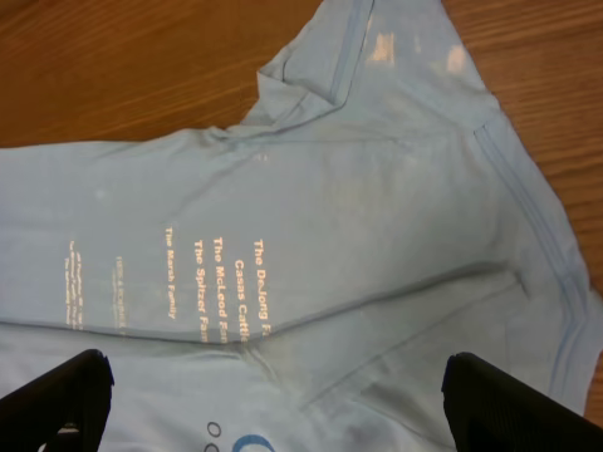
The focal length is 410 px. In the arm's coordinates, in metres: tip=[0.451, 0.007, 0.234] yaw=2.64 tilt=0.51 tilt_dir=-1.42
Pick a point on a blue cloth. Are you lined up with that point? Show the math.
Blue cloth: pixel (323, 245)
Spot straight below the gripper: (376, 260)
Gap right in the image ≈ -0.042 m
Gap up in the image ≈ 0.011 m
Image right, in the arm's axes = (cos(yaw), sin(yaw)) = (cos(2.64), sin(2.64)) = (-0.877, 0.481)
Image up, in the arm's axes = (-sin(yaw), cos(yaw)) = (-0.481, -0.877)
Move = gap right · image right + gap up · image up = -0.042 · (-0.877, 0.481) + 0.011 · (-0.481, -0.877) = (0.032, -0.030) m
Goal = tip + move = (0.451, 0.007) + (0.032, -0.030) = (0.483, -0.023) m
Distance to move = √(0.032² + (-0.030)²) = 0.044 m
Lined up (within 0.02 m)? 0.044 ≥ 0.02, so no
